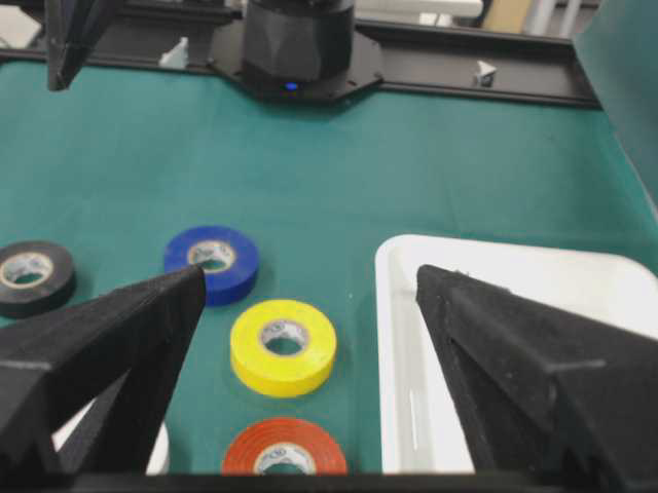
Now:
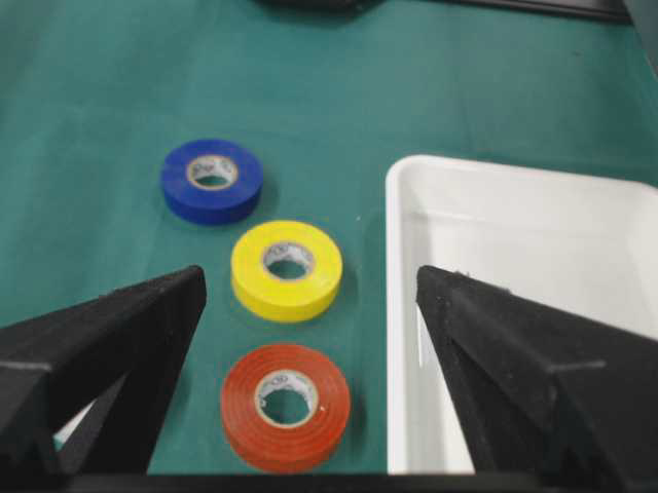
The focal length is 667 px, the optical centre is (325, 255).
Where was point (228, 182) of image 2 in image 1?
[227, 265]
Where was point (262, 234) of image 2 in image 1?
[259, 313]
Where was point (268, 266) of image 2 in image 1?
[266, 343]
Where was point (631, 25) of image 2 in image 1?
[601, 110]
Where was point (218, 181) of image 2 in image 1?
[217, 264]
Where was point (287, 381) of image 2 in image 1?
[285, 454]
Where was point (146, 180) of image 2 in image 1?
[148, 265]
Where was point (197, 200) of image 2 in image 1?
hidden
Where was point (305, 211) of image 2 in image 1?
[300, 290]
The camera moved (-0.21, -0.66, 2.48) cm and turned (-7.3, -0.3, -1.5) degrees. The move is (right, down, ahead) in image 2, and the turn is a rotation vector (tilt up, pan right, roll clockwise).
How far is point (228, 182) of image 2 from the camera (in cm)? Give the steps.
In image 1: (227, 265)
Lens distortion: small
Without the rotation = (227, 265) rotated by (7.3, 0.3, 1.5) degrees = (231, 177)
Disparity in y = 177 − 182 = -5 px, too small to triangulate
Depth by eye ≈ 50.6 cm
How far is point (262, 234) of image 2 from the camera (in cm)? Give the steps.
In image 1: (259, 313)
Lens distortion: small
Without the rotation = (259, 313) rotated by (7.3, 0.3, 1.5) degrees = (262, 226)
Disparity in y = 226 − 234 = -8 px, too small to triangulate
Depth by eye ≈ 45.9 cm
